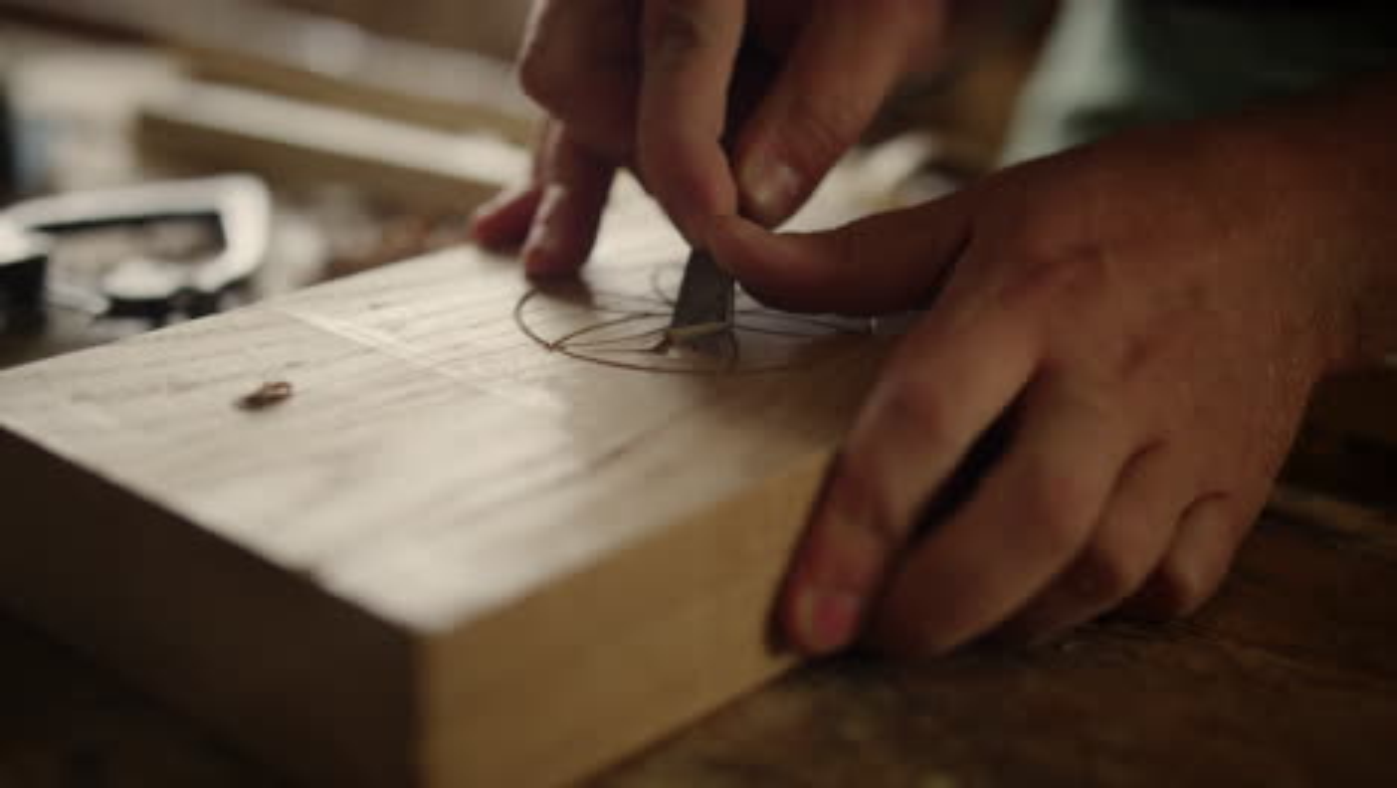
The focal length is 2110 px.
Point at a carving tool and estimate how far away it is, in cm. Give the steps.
Pixel: (702, 305)
Edge pixels: (694, 344), (711, 255)
Size in the image = sqrt((711 - 694)**2 + (344 - 255)**2) = 91 px
Physical size ~ 2.4 cm
Distance from the camera = focal length * physical size / size in the image = 2110 * 2.4 / 91 = 55.6 cm
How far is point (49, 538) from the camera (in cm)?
47.2
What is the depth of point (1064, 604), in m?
0.49
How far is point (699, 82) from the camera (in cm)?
54.3
